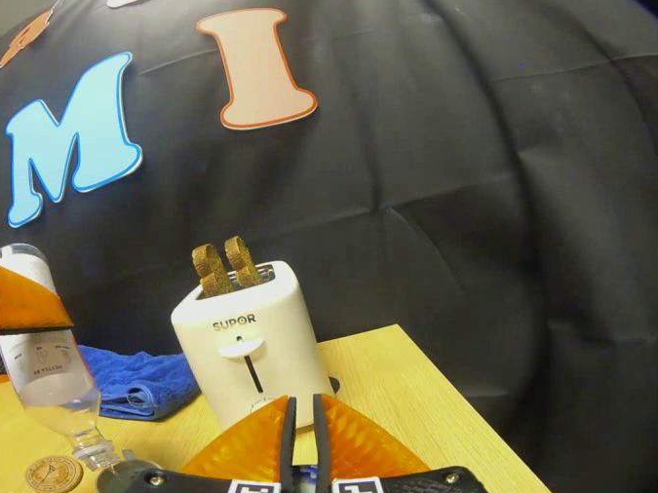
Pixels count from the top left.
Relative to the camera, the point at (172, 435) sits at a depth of 251 mm.
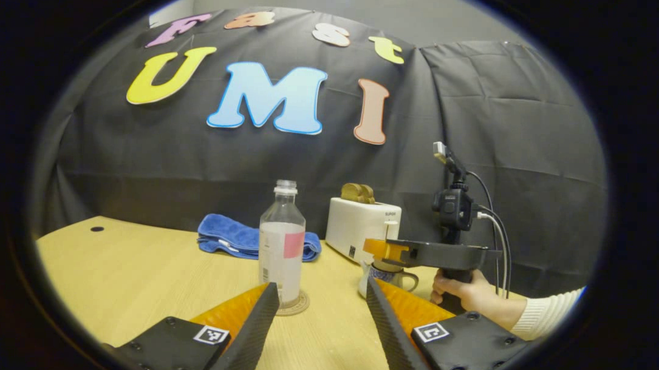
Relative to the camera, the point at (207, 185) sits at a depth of 533 mm.
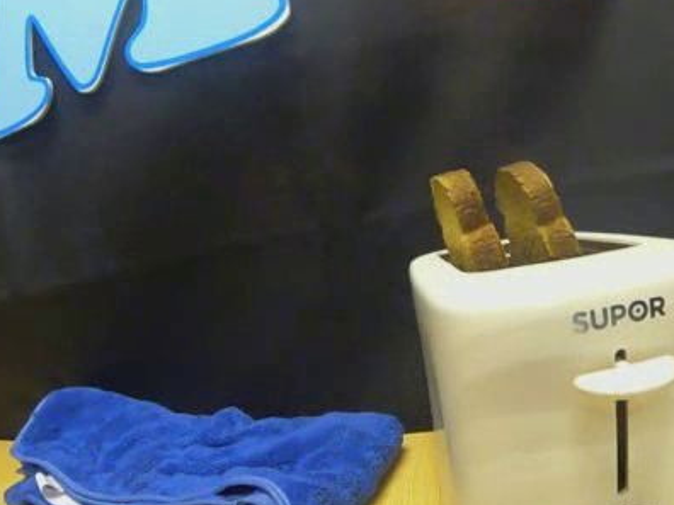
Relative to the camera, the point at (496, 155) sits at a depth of 397 mm.
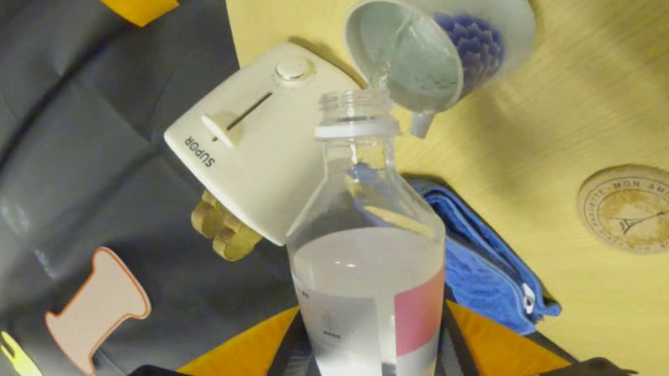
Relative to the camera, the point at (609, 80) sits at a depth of 102 mm.
